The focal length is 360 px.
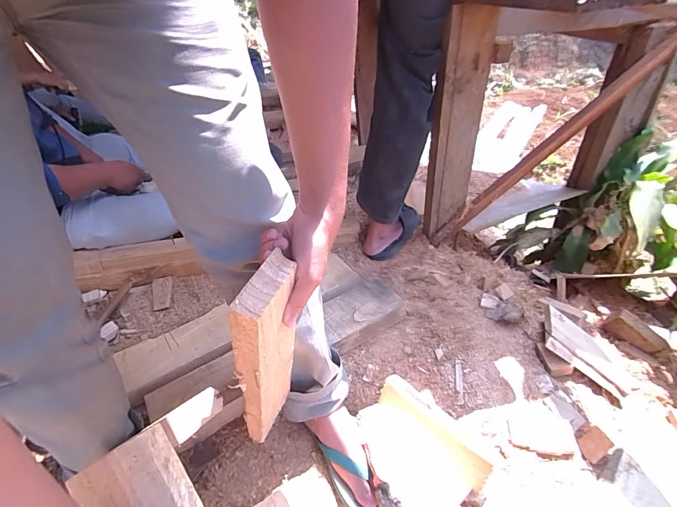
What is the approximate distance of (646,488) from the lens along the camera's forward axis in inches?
23.23

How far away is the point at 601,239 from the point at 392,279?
587 mm

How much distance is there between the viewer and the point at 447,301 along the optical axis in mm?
900

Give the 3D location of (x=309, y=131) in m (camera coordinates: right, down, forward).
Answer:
(-0.029, -0.121, 0.358)

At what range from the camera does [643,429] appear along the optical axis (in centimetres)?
68.5

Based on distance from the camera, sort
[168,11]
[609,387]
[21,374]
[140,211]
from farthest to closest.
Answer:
1. [140,211]
2. [609,387]
3. [21,374]
4. [168,11]

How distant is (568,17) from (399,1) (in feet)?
1.545

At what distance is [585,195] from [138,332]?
4.610 feet

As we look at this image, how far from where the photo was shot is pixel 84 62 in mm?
354

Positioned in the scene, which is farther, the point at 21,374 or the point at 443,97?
the point at 443,97

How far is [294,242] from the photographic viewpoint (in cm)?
39.3

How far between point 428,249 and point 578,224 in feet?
1.680

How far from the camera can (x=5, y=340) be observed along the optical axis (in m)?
0.358

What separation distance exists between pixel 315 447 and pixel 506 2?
0.848 meters

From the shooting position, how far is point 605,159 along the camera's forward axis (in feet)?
3.705

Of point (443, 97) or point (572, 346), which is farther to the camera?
point (443, 97)

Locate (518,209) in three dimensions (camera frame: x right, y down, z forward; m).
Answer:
(0.623, -0.152, 1.248)

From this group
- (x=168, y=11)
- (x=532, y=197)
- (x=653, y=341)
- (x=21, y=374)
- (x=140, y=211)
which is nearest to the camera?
(x=168, y=11)

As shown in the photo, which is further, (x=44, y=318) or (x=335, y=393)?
(x=335, y=393)

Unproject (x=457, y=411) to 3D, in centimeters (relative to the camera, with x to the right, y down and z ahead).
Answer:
(22.9, 30.4, 69.6)

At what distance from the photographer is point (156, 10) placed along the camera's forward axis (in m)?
0.334

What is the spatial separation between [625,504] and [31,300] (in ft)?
2.869

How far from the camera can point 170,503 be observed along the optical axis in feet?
1.094
